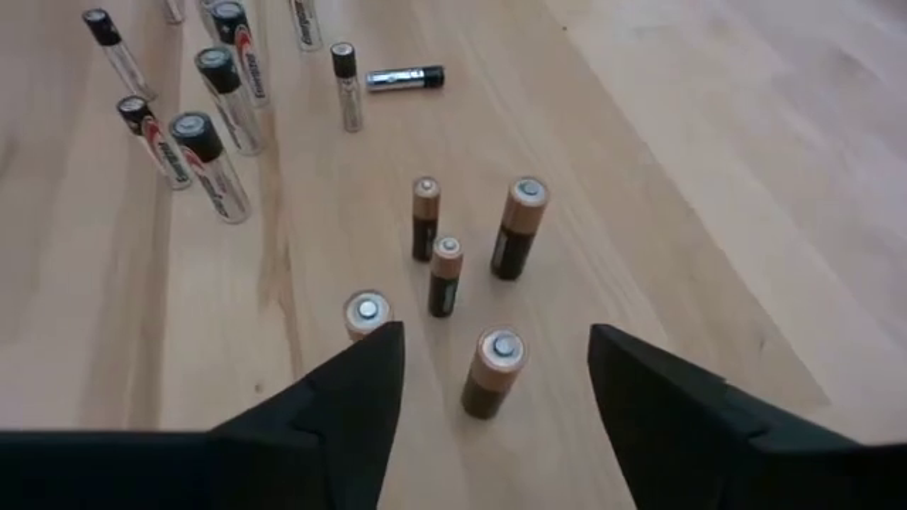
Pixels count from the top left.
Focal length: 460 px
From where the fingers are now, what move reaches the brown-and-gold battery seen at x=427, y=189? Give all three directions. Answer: left: 0.8 in, up: 0.9 in and forward: 2.5 in
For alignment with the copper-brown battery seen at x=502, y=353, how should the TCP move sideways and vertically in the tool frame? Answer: right: 0.1 in and down: 0.4 in
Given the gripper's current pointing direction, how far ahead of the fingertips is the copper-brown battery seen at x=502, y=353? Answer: 0.4 in
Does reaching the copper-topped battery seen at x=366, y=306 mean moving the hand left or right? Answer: left
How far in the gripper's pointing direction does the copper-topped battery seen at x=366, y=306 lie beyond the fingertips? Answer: 0.7 in
